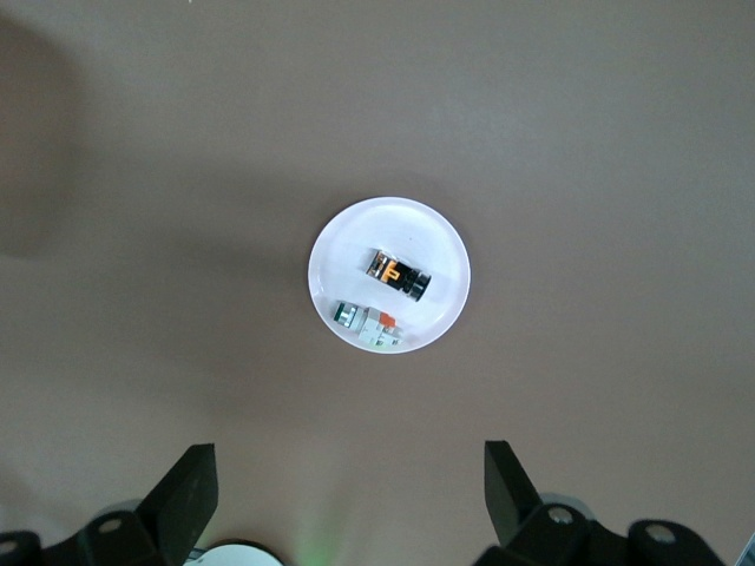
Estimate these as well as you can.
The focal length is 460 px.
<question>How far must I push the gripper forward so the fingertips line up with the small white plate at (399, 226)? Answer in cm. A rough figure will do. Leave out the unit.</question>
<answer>37</answer>
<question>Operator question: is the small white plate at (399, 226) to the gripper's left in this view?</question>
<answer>No.</answer>
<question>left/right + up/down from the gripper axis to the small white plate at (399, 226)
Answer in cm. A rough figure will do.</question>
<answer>4 to the right / 8 up</answer>
